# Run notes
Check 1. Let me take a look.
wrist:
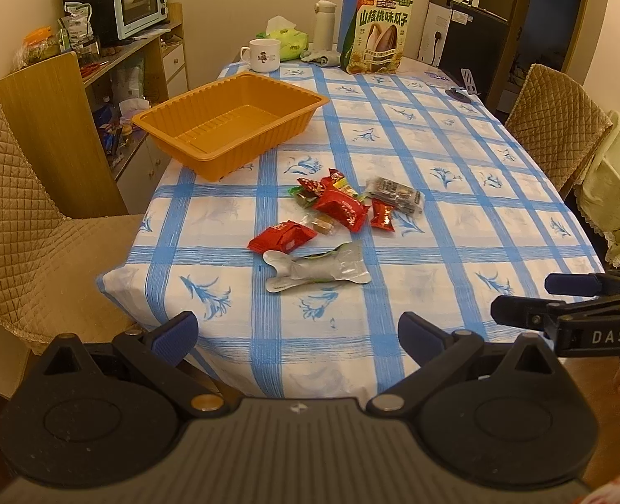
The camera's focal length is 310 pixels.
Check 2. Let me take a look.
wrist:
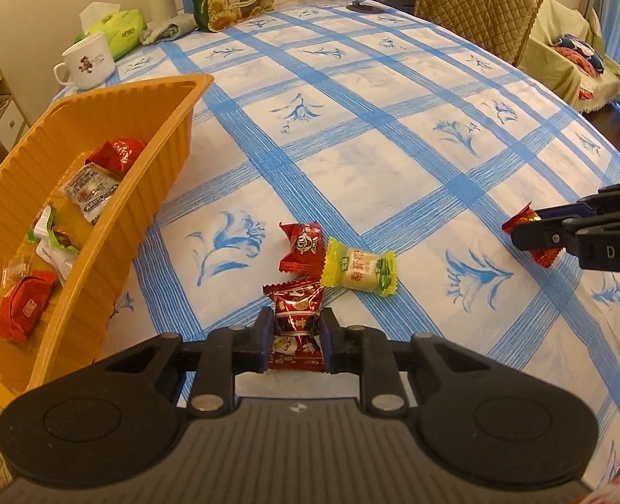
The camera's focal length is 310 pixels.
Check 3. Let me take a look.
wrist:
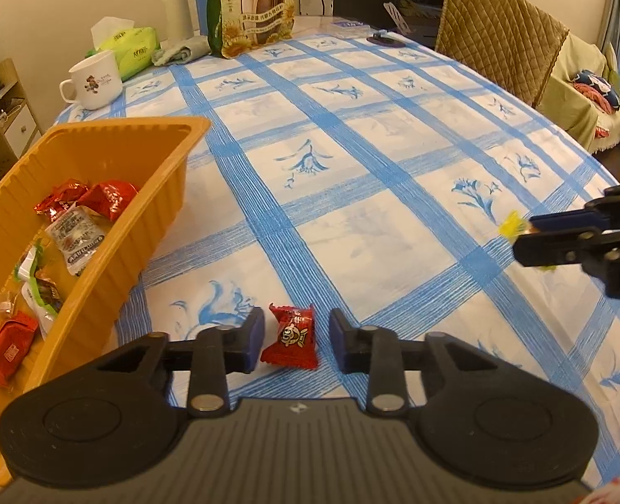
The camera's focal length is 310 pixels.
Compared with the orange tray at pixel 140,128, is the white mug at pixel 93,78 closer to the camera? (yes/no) No
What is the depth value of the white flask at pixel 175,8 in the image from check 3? It's about 49.0 cm away.
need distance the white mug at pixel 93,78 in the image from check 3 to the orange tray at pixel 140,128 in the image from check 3 About 28.4 cm.
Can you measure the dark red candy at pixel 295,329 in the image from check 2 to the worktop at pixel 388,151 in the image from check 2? Approximately 18.1 cm.
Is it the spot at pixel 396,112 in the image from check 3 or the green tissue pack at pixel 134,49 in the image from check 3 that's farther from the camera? It's the green tissue pack at pixel 134,49 in the image from check 3.
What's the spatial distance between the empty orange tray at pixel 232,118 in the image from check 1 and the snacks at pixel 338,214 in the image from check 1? Just about 32.0 cm.
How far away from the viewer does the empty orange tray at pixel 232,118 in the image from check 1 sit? 54.1 cm, roughly.
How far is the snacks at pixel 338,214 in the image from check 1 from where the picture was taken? Its depth is about 38.2 cm.
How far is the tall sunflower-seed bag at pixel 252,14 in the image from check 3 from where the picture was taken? Estimated at 42.9 cm.
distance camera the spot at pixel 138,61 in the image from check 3 About 44.8 cm.
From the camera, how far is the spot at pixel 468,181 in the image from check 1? I'd say 49.0 cm.
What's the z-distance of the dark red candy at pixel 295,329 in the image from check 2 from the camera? It's 14.3 cm away.
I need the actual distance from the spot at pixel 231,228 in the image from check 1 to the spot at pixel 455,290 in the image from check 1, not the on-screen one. About 28.5 cm apart.
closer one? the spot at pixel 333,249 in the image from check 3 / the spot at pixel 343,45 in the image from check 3 Should be the spot at pixel 333,249 in the image from check 3.
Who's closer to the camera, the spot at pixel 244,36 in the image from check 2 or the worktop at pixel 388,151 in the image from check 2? The nearer one is the worktop at pixel 388,151 in the image from check 2.
